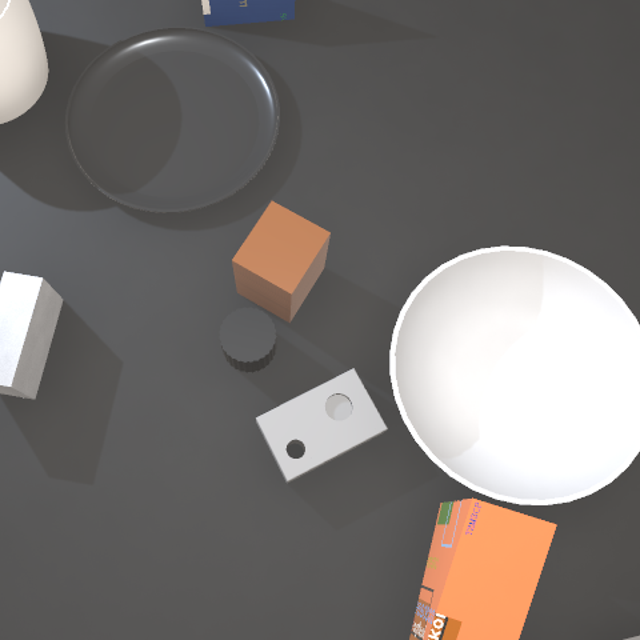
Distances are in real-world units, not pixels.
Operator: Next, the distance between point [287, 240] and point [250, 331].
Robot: Around 2.3 inches.
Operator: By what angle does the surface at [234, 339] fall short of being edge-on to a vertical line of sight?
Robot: Around 90 deg.
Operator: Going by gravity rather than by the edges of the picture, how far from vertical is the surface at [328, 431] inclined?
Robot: Around 90 deg.
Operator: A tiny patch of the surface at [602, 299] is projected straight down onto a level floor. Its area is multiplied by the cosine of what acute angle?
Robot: Around 61 deg.
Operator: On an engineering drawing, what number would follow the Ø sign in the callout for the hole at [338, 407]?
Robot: Around 0.7 inches.
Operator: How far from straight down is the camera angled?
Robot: Around 18 deg.
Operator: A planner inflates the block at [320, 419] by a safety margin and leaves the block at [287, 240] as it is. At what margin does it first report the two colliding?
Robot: Around 1.9 inches.
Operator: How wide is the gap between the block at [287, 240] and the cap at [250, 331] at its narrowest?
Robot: Around 0.4 inches.
